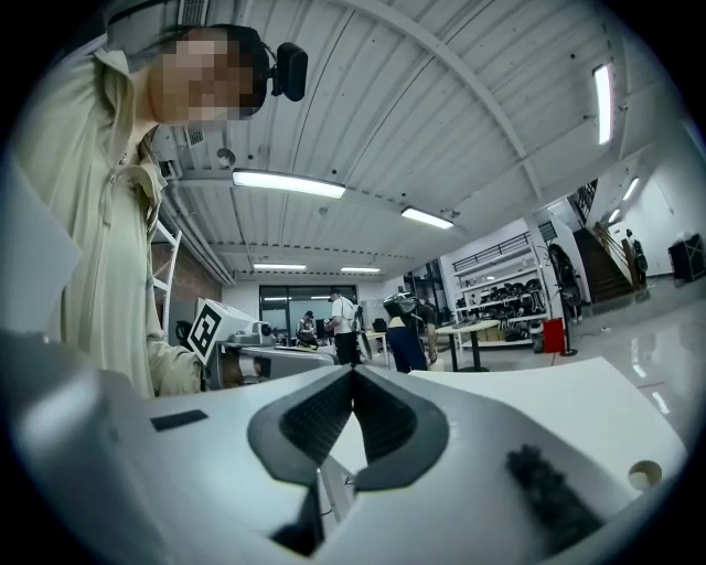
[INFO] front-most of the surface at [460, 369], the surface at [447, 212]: The surface at [460, 369]
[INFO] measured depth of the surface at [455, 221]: 3.13 meters
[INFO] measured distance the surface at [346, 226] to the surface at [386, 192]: 1.05 meters
